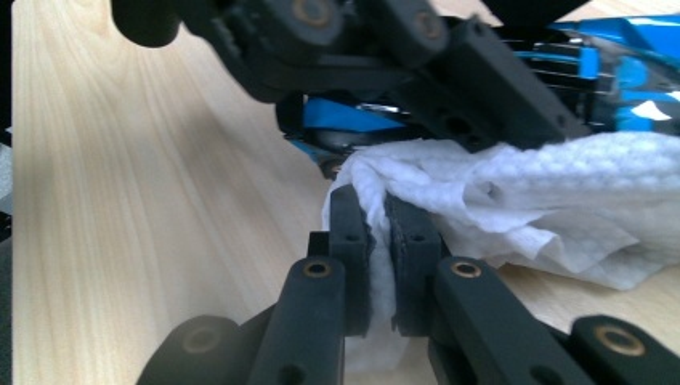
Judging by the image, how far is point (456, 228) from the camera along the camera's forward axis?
0.265 ft

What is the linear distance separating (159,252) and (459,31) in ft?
0.424

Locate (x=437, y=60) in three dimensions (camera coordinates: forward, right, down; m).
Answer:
(0.067, 0.019, -0.026)

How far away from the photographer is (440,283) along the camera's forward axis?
0.065 m

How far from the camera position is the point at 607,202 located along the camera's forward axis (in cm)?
6.6

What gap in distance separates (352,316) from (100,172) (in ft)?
0.521

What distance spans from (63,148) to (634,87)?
249 mm

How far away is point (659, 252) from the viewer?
0.080m

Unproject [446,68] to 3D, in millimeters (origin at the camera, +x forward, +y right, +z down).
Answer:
(65, 20, -23)

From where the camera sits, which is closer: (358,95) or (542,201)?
(542,201)

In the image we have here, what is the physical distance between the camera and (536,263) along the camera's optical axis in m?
0.086

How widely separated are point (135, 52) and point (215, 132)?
0.365ft

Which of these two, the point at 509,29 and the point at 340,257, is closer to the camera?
the point at 340,257

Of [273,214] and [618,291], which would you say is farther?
[273,214]

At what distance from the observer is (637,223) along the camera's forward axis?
70 mm

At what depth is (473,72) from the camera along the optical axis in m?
0.064

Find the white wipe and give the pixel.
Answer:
(514,193)

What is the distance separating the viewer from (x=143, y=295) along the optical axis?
0.421 ft
